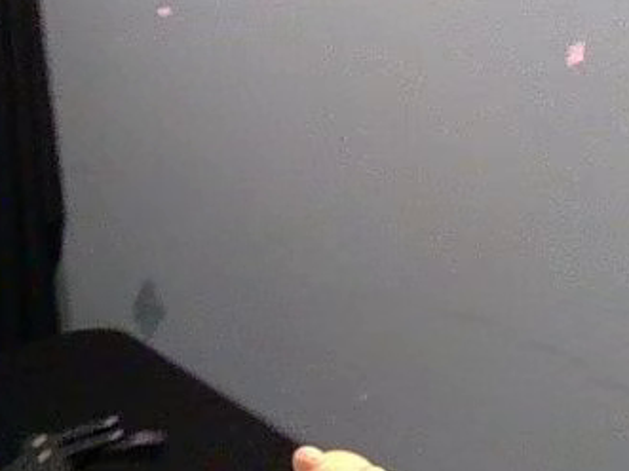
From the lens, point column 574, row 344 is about 47 centimeters away.
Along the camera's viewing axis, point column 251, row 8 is 63 centimeters out.
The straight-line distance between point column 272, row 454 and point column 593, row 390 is 30 centimeters.
